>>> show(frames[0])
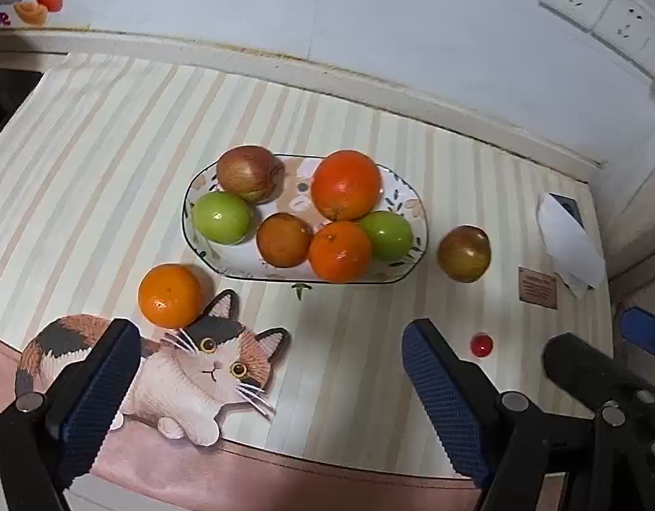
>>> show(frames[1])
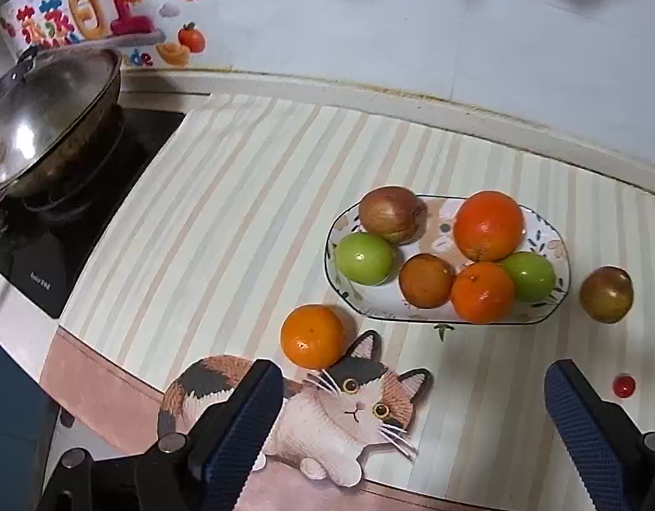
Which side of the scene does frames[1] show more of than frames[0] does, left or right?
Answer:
Left
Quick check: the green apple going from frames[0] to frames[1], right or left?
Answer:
Right
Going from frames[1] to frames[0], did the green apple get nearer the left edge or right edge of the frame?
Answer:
Left edge
